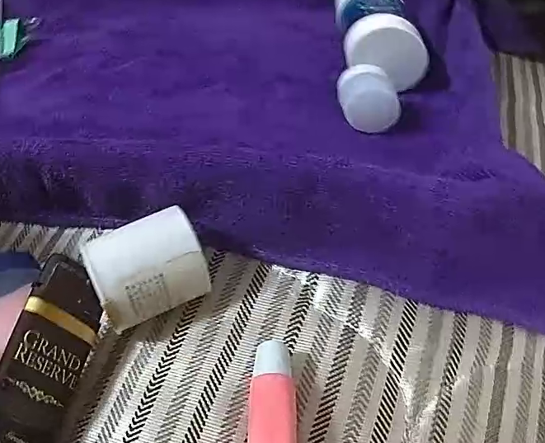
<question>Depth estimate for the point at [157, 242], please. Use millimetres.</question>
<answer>137 mm</answer>
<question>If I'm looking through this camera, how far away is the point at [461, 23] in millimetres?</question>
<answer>232 mm</answer>
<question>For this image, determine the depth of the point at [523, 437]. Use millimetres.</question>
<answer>121 mm</answer>
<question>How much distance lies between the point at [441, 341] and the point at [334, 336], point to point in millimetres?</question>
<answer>33 mm</answer>
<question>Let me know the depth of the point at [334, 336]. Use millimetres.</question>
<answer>145 mm</answer>
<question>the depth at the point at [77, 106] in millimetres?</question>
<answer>234 mm</answer>
